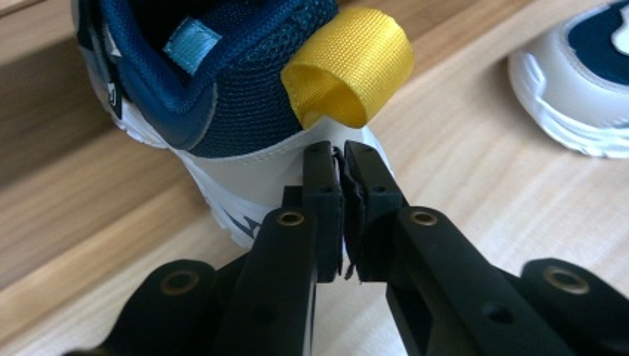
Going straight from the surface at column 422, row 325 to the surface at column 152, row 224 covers 6 inches.
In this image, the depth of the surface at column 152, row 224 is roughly 6 inches.
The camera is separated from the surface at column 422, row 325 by 3 inches.
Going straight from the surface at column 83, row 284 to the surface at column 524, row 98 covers 10 inches.
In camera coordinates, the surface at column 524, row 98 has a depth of 7 inches.
